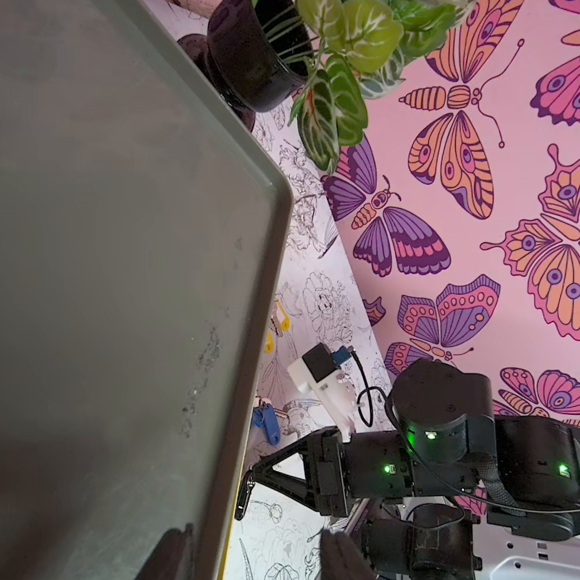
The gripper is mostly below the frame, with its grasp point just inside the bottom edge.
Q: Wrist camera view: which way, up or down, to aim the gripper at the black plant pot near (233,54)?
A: Up
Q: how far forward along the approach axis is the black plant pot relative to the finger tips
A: ~33cm
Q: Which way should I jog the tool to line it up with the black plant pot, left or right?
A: Left
